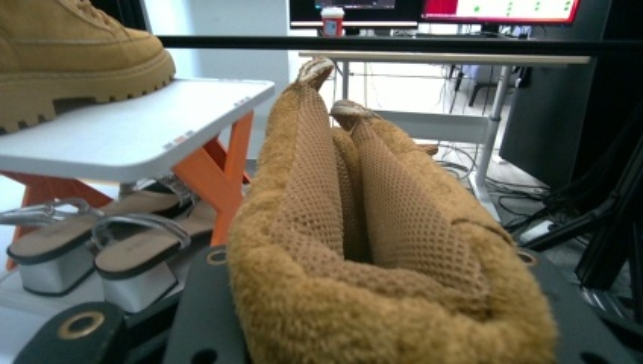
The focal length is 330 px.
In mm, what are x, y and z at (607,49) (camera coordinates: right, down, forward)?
(751, -346, 859)

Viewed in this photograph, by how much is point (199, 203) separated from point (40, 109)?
19.9cm

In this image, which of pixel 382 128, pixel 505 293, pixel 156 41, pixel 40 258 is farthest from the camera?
pixel 156 41

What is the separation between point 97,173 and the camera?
0.681ft

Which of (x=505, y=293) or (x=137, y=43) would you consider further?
(x=137, y=43)

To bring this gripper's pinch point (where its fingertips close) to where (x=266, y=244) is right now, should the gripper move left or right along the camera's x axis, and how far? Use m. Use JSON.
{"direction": "left", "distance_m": 0.019}

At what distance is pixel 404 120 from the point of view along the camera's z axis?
1.729m

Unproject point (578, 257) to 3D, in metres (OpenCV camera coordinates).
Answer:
(0.999, 0.293, 1.267)

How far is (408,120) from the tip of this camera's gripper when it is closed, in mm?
1704

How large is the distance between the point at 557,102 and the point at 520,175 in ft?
1.998

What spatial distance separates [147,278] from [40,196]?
0.191 m

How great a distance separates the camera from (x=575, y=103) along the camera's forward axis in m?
1.255

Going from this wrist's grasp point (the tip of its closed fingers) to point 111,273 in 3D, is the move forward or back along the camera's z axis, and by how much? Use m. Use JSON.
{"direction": "forward", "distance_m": 0.166}

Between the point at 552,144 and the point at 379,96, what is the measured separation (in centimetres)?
89.7

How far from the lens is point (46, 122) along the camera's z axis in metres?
0.297

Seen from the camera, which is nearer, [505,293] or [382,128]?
[505,293]

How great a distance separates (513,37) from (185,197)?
4.710ft

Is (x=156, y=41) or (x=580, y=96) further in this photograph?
(x=580, y=96)

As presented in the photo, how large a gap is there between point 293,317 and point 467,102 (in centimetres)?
334.2

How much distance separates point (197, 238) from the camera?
0.355 meters

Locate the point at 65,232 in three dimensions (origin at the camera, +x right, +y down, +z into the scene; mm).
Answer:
(-261, 53, 335)

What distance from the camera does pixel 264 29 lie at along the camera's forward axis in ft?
5.251

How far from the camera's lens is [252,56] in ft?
5.402

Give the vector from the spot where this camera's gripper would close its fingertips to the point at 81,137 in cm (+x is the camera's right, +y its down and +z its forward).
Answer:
(-19.6, -4.1, 14.3)

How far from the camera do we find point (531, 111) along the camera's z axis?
62.46 inches

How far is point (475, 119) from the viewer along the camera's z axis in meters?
1.617

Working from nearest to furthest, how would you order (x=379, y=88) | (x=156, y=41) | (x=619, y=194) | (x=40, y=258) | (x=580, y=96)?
(x=40, y=258), (x=156, y=41), (x=619, y=194), (x=580, y=96), (x=379, y=88)
